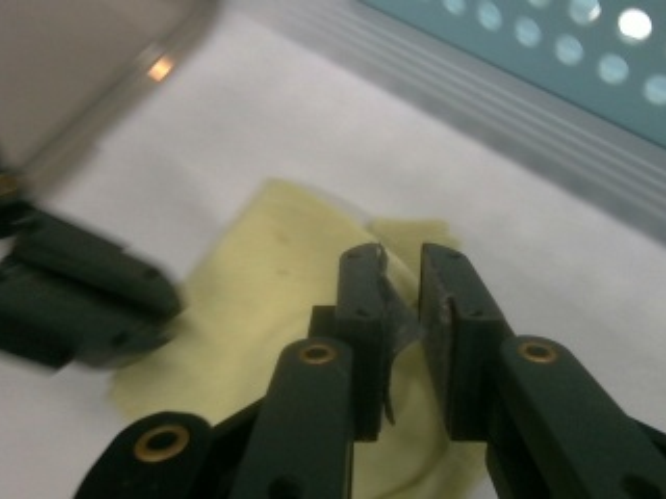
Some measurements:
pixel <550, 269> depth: 5.3 inches.
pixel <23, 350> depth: 3.9 inches.
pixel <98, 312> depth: 4.1 inches.
